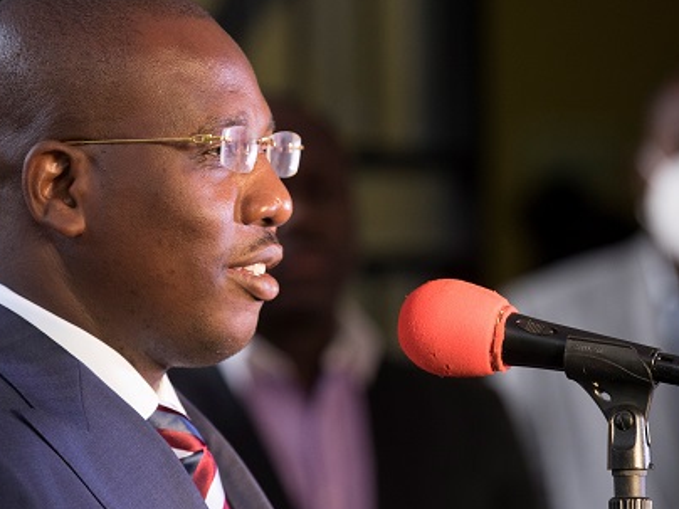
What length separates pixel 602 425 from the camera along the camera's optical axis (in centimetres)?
911

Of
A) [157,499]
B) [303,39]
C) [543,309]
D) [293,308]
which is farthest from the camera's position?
[303,39]

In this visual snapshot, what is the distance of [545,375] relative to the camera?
9337mm

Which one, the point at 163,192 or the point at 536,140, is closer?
the point at 163,192

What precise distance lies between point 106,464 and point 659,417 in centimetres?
530

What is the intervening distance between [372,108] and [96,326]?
9841mm

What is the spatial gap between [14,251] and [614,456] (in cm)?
63

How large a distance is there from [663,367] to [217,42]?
0.57 meters

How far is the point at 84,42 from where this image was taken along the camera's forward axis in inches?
152

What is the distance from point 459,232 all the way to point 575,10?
1.02 meters

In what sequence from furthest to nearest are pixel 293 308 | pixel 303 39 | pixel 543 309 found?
1. pixel 303 39
2. pixel 543 309
3. pixel 293 308

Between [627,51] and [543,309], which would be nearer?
[543,309]

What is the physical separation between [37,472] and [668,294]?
609 cm

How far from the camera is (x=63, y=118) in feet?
12.7

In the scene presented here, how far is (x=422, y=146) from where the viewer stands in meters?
13.8

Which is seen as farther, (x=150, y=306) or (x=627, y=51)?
(x=627, y=51)

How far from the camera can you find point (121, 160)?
12.7 ft

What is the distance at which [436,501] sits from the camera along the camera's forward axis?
7776mm

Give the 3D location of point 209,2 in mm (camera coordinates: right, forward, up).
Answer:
(-402, 12351, 778)

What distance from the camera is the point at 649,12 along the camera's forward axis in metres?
14.7

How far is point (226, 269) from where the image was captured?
3925mm

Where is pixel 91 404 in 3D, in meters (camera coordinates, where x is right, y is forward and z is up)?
(-0.24, 3.81, -0.14)

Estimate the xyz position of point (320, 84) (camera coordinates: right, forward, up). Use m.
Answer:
(-0.07, 13.52, 0.57)
